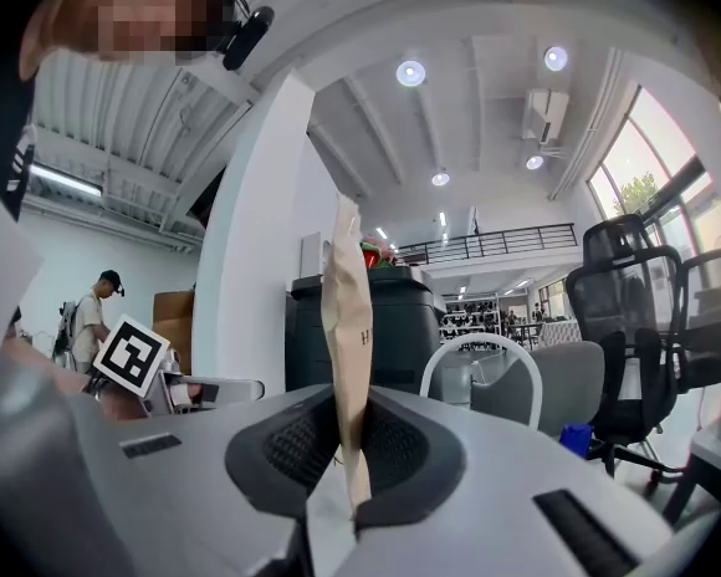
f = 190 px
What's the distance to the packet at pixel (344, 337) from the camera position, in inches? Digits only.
3.3
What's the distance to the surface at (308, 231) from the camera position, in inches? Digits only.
89.7
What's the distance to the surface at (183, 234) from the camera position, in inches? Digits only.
98.8
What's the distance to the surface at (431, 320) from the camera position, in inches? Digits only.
22.5
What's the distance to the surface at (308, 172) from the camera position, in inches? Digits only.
95.2
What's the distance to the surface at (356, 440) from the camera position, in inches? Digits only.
3.5
